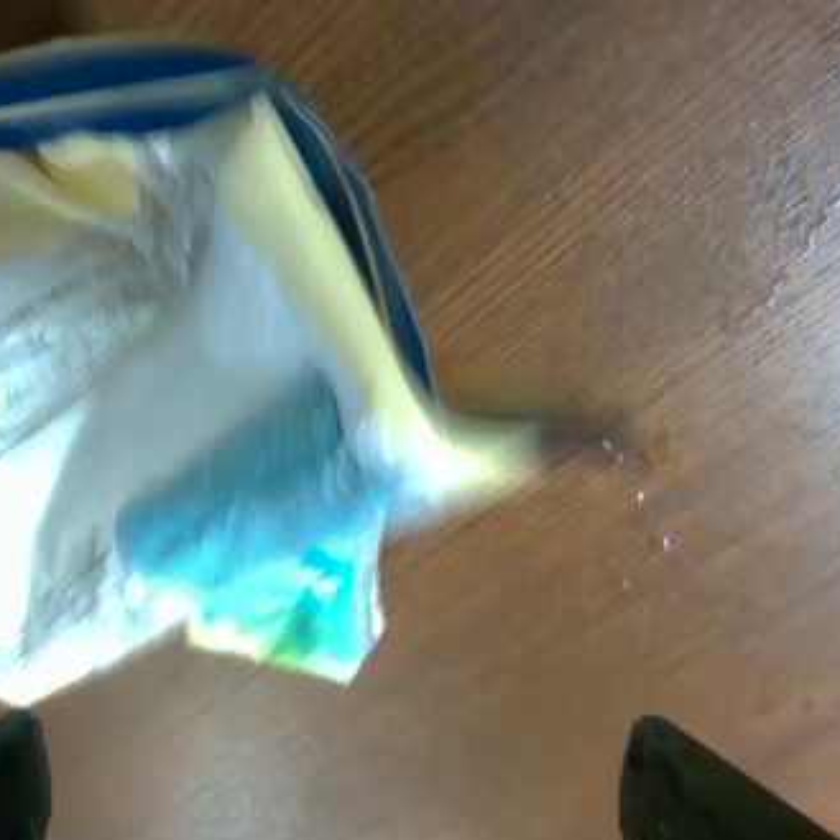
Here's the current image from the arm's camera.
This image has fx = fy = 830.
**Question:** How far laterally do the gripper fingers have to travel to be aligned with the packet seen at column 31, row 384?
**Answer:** 60 millimeters to the left, roughly.

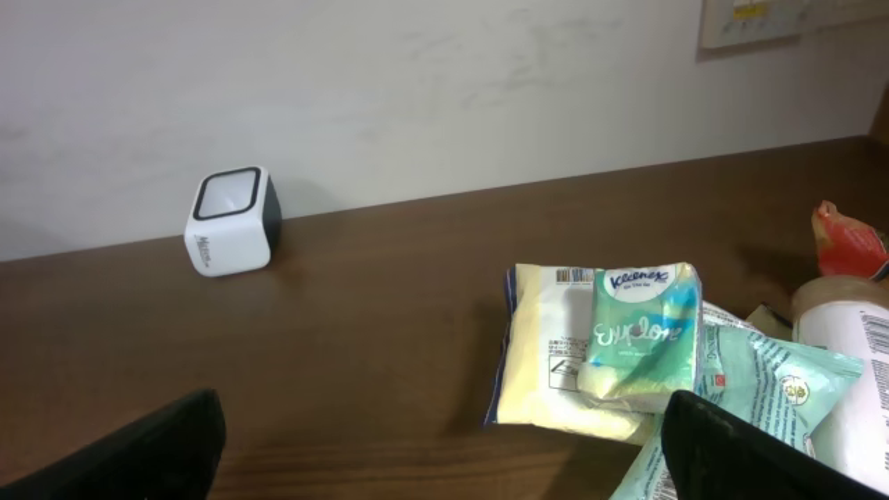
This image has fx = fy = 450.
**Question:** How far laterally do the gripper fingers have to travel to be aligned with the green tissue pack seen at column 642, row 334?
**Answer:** 100 millimeters to the right, roughly.

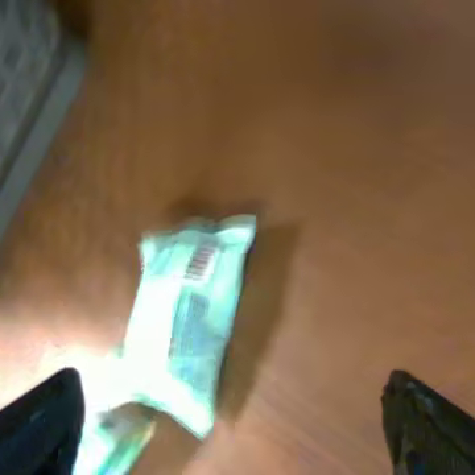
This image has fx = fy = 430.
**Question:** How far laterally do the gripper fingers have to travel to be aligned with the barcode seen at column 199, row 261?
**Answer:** 20 millimeters to the left, roughly.

